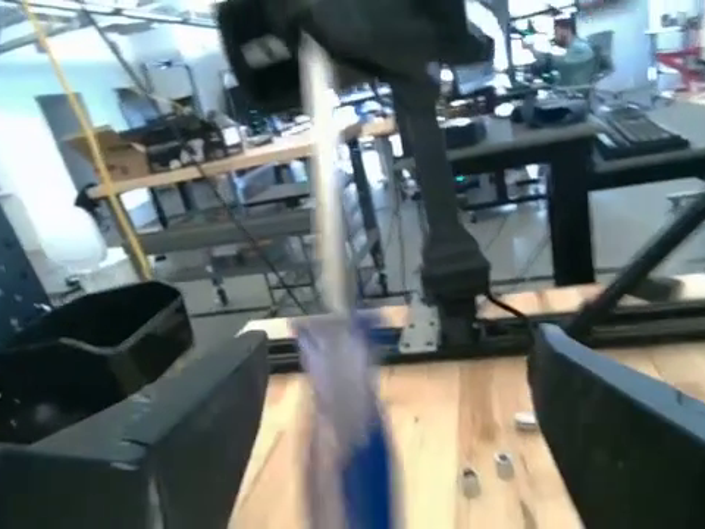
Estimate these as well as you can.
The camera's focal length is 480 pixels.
Q: How far back from the lens is the spot at pixel (519, 228)?
A: About 3.211 m
Q: The spot at pixel (469, 456) — depth?
A: About 0.476 m
Q: Quick one: the spot at pixel (215, 275) or the spot at pixel (501, 137), which is farther out from the camera?
A: The spot at pixel (215, 275)
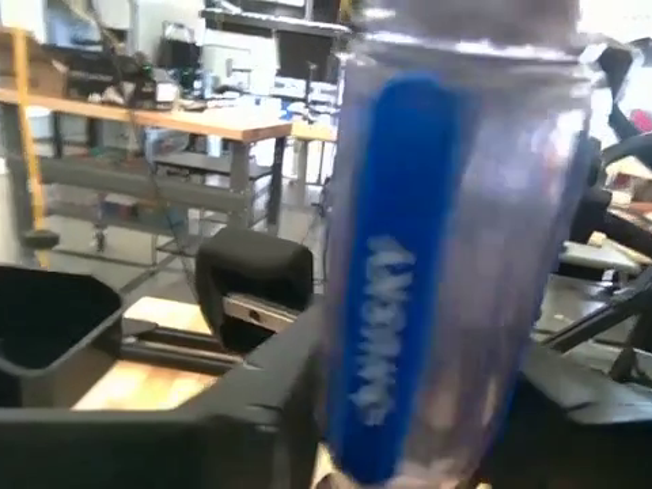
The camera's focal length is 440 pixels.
Q: How far back from the lens is the spot at pixel (573, 63)?
A: About 0.052 m
Q: The spot at pixel (253, 118) — depth?
A: About 2.293 m
Q: Quick one: the spot at pixel (231, 211) or the spot at pixel (493, 300), which is farther out from the camera?
A: The spot at pixel (231, 211)
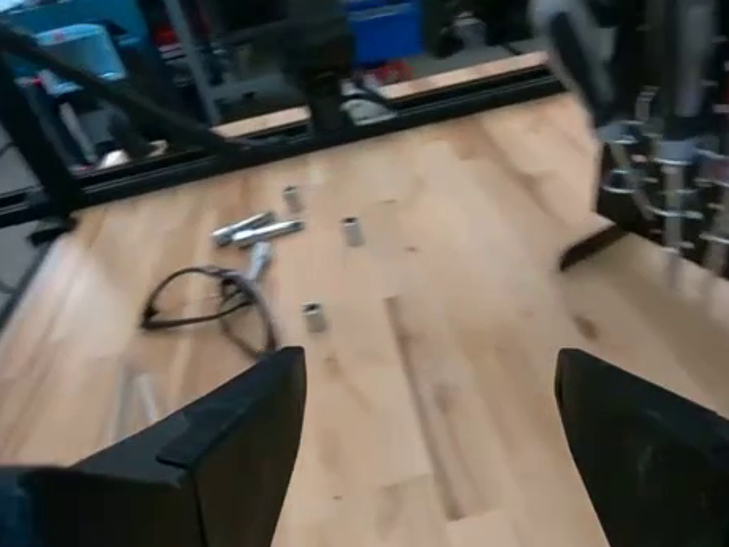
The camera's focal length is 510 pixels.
Q: How far back from the lens is the spot at pixel (582, 237)?
A: About 0.441 m
Q: The spot at pixel (462, 427) — depth?
A: About 0.321 m
Q: Quick one: the spot at pixel (225, 256) or the spot at pixel (636, 256), which is farther out from the camera?
A: The spot at pixel (225, 256)
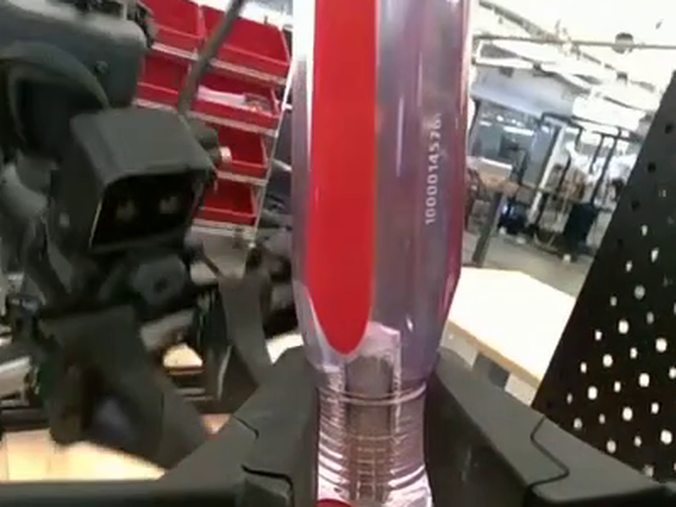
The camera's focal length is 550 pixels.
Q: How far back from the lens is the spot at pixel (77, 151)?
A: About 0.199 m
Q: The spot at pixel (543, 214) — depth?
A: About 4.317 m
Q: Quick one: the spot at pixel (659, 44) or the spot at pixel (158, 66), which is farther out from the camera?
A: The spot at pixel (659, 44)
